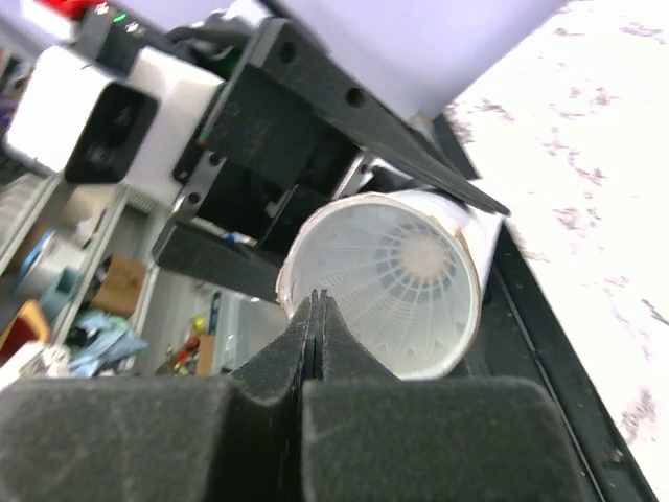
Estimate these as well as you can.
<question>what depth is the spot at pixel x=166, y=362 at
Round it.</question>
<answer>83 inches.</answer>
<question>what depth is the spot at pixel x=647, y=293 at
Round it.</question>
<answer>13 inches.</answer>
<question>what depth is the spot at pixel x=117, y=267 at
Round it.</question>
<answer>84 inches.</answer>
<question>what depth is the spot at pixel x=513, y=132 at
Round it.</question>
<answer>20 inches.</answer>
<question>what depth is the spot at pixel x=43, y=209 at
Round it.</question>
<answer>83 inches.</answer>
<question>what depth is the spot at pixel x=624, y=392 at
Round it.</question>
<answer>12 inches.</answer>
